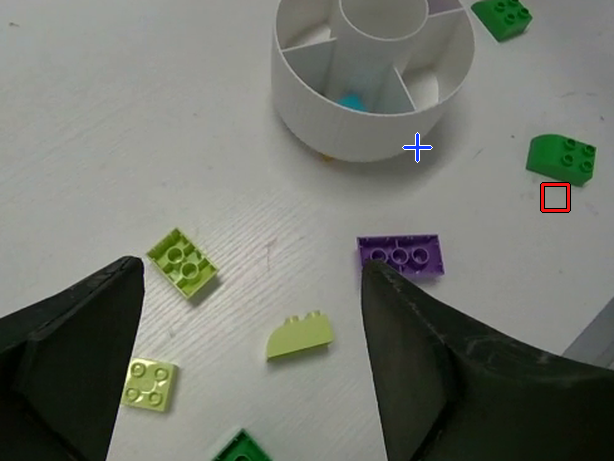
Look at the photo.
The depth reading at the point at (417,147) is forty-four centimetres.
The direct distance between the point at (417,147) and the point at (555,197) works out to twelve centimetres.
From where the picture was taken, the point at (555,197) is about forty-four centimetres away.
